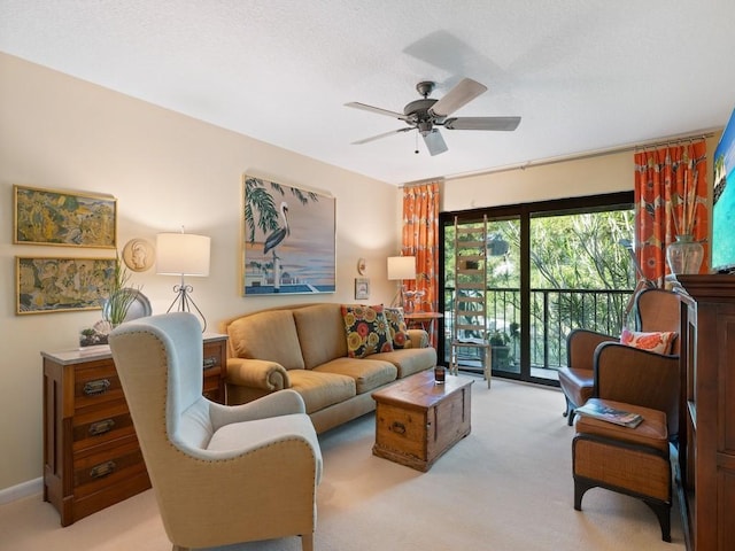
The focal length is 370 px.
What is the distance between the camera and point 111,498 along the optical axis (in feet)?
6.67

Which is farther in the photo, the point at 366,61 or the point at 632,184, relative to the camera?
the point at 632,184

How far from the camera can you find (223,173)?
3172mm

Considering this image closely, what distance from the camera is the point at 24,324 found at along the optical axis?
2143 mm

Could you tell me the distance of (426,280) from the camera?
492 cm

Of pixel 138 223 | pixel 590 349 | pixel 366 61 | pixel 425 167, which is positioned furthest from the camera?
pixel 425 167

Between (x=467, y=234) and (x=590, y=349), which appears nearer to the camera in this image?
(x=590, y=349)

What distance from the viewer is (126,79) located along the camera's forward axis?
2.38 metres

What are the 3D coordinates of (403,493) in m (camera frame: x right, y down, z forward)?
(0.21, 1.24, 2.12)

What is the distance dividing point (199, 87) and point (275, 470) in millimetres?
2394

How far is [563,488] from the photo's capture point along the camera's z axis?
218cm

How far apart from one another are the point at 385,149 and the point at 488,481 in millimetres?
2950

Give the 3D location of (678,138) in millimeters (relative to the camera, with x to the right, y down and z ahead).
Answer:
(2788, -1231, 3344)

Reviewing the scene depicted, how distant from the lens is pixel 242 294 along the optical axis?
10.9ft

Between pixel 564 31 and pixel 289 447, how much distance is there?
2.36 metres

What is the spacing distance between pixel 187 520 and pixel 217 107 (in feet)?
8.60

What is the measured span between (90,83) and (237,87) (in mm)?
917

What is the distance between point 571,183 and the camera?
13.0 ft

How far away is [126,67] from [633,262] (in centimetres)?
443

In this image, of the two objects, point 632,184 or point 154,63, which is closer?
point 154,63

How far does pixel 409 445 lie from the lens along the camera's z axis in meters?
2.42

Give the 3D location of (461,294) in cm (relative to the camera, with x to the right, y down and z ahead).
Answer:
(121, 24, 481)

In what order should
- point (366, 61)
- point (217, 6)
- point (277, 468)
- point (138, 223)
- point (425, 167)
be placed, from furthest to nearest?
point (425, 167), point (138, 223), point (366, 61), point (217, 6), point (277, 468)
